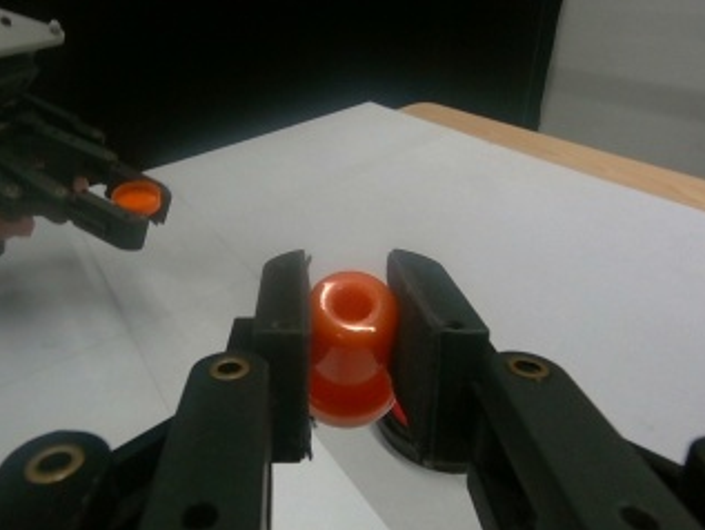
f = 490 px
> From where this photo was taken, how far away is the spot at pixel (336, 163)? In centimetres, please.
That's 48.7 centimetres.
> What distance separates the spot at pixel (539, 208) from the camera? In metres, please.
The spot at pixel (539, 208) sits about 0.398 metres away.
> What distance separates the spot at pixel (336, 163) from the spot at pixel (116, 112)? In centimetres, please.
Looks like 34.4 centimetres.
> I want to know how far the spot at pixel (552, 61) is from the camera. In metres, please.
1.660 metres from the camera.
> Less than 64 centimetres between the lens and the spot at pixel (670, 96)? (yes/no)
No.
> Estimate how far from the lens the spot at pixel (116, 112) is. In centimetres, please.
Close to 62.0 centimetres.
